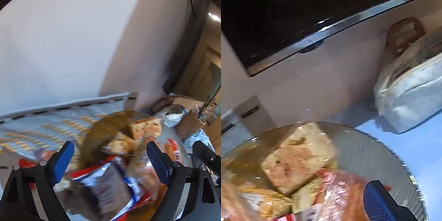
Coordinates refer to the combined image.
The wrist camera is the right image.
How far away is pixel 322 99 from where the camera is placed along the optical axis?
14.18 inches

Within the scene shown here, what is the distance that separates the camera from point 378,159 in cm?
20.1

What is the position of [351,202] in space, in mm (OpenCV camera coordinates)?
(17, 65, 152)

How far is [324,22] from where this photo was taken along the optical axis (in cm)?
19.9

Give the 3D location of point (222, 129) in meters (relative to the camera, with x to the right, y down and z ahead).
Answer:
(-0.139, 0.024, 0.264)

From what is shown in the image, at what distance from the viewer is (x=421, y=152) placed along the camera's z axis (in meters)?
0.279

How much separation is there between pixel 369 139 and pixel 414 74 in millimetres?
114

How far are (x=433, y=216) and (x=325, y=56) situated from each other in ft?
0.842

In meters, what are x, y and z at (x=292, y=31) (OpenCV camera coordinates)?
(-0.032, -0.071, 0.191)

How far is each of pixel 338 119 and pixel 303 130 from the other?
0.161 m

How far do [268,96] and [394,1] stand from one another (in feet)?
0.717

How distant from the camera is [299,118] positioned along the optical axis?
1.186 ft

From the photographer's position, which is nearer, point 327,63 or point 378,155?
point 378,155

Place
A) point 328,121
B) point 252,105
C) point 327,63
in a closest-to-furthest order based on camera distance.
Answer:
point 252,105 → point 327,63 → point 328,121

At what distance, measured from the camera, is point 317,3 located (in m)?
0.188

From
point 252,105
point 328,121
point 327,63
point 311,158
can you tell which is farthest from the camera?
point 328,121

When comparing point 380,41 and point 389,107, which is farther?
point 380,41

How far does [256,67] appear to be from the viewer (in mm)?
192

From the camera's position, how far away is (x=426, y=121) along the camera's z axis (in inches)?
12.36

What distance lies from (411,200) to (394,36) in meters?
0.252

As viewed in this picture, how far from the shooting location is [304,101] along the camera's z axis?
35.0 cm

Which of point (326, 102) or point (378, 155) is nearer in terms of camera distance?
point (378, 155)

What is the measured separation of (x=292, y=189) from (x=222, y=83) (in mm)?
177
